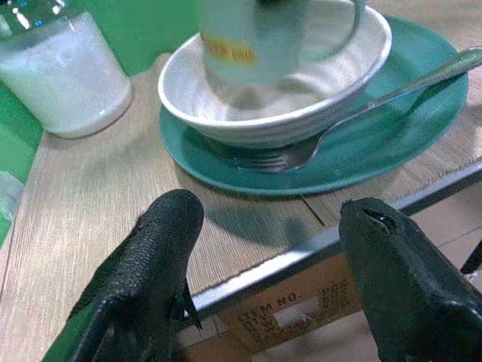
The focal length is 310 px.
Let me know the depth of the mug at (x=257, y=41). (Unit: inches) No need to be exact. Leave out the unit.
8

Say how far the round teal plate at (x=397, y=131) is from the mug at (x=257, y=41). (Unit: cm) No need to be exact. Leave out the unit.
11

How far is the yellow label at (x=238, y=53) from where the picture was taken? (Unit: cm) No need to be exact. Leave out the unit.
20

